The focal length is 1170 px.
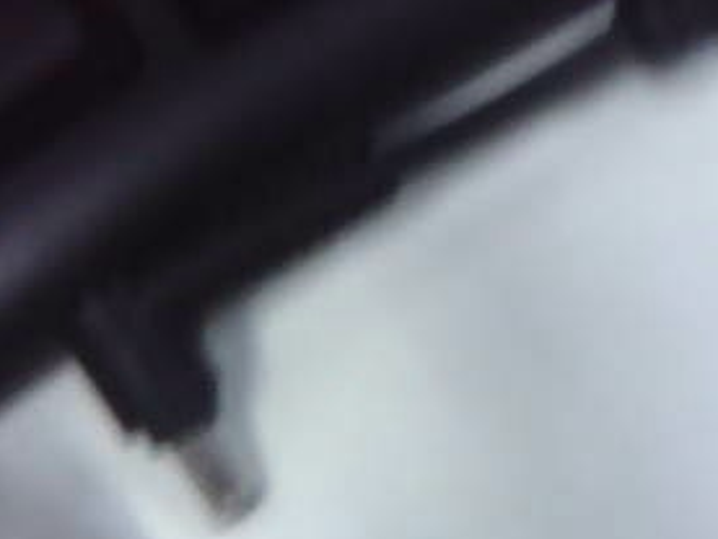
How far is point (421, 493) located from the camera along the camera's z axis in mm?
123

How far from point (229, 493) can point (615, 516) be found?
41 millimetres

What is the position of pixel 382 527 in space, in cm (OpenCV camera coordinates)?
(0.2, 2.7, 12.2)

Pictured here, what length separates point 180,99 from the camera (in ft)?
0.405

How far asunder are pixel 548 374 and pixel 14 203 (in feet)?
0.183

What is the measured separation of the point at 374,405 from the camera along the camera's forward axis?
12.7 centimetres

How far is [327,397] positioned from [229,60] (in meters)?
0.036

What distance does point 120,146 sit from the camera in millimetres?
123

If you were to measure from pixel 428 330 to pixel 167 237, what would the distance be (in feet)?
0.094

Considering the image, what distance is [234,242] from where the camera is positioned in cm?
12.9

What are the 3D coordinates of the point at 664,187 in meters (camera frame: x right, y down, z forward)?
(0.034, -0.009, 0.129)

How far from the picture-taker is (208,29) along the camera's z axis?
0.124 meters

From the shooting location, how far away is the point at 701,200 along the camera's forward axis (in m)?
0.128

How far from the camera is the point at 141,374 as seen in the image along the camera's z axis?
4.81 inches

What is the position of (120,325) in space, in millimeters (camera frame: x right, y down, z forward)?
(-24, 6, 125)

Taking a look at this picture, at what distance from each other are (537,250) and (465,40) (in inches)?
0.93

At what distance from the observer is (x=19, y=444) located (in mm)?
134

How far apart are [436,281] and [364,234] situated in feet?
0.033
